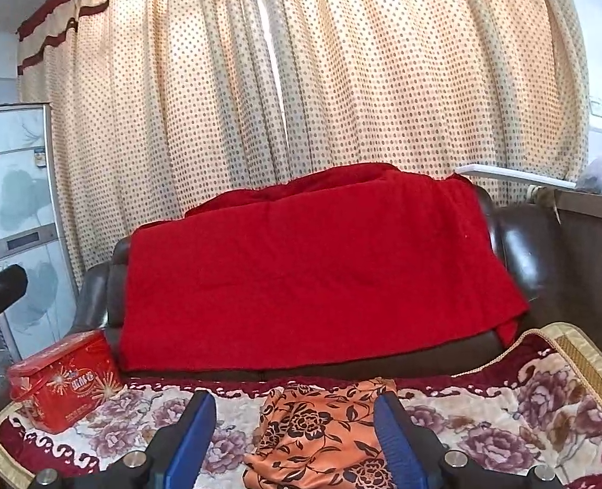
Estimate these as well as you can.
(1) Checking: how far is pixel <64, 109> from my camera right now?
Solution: approx. 128.2 cm
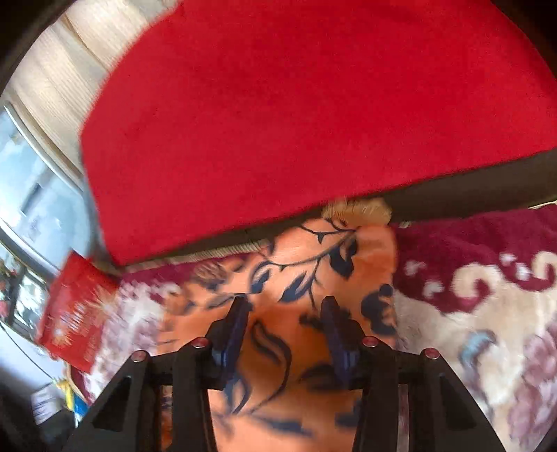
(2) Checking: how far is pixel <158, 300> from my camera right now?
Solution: approx. 33.9 cm
